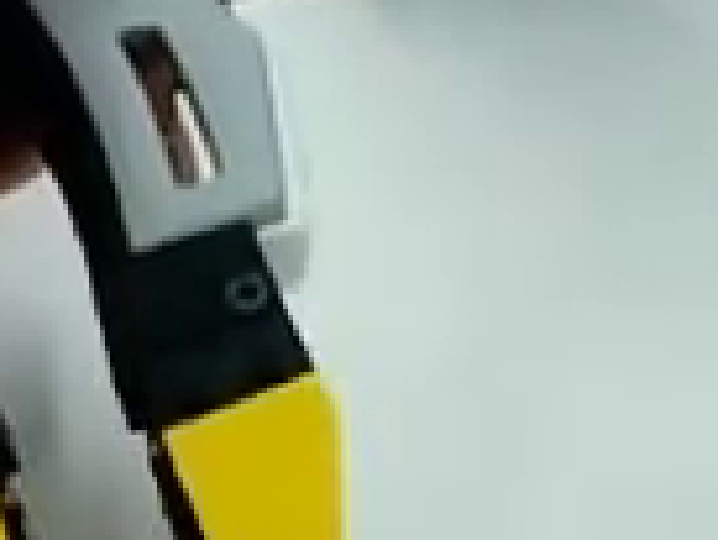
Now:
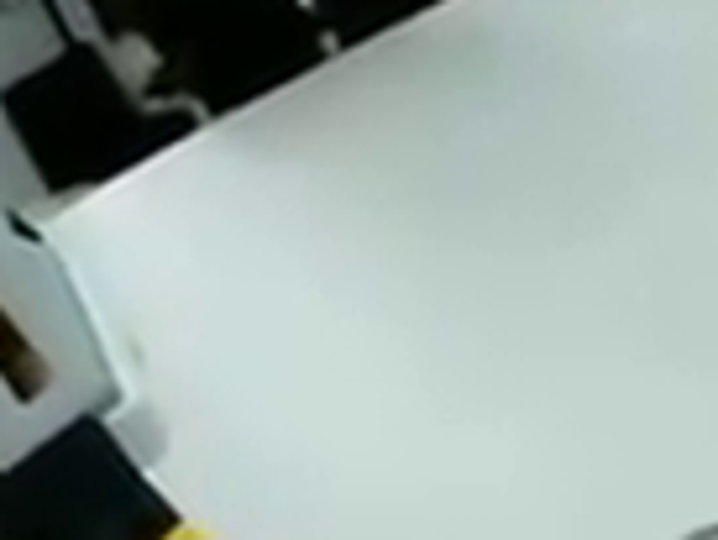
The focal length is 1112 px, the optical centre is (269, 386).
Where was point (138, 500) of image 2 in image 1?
[272, 330]
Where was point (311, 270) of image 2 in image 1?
[432, 157]
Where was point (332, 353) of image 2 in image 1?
[437, 247]
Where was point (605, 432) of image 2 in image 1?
[701, 427]
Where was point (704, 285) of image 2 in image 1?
out of view
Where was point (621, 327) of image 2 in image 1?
out of view
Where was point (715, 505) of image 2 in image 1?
out of view
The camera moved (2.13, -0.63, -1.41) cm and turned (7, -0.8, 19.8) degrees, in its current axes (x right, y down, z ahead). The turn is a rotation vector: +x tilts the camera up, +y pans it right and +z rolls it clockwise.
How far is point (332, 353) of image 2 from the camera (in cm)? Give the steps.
Same point in image 1: (437, 247)
Lens distortion: small
Without the rotation = (437, 247) rotated by (-7, 0.8, -19.8) degrees = (417, 330)
Disparity in x = 417 - 332 = 85 px
Pixels from centre = 417 - 269 = 148 px
Depth = (focal length · move right - pixels from centre · move ahead) / disparity = (1112 · 2.13 - 148 · (-1.41)) / 85 = (2368.56 - (-208.68)) / 85 = 2577.24 / 85 = 30.3 cm
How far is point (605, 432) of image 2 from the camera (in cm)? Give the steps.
Same point in image 1: (701, 427)
Lens distortion: too large to triangulate
Estimated depth ≈ 21.7 cm
